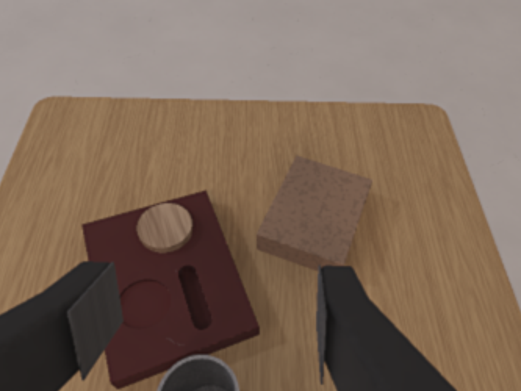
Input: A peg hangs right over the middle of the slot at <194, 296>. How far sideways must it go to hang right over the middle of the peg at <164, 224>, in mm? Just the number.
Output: 58
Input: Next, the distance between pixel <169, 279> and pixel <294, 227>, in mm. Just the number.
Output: 94
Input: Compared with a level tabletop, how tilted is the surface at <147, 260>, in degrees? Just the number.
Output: 0
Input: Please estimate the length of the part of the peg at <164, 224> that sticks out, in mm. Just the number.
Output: 6
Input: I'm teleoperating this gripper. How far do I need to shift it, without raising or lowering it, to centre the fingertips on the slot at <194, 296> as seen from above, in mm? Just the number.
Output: 73
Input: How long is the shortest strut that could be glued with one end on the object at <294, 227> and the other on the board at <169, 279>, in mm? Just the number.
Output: 21
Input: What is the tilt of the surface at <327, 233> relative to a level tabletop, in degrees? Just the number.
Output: 0
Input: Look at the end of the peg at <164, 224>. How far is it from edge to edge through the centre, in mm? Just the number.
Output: 38
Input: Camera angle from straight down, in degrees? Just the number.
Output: 37
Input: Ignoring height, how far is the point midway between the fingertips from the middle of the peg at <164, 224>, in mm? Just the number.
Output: 131
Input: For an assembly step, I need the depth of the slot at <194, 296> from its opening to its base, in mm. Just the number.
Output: 9
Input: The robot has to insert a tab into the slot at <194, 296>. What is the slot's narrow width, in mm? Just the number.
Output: 12
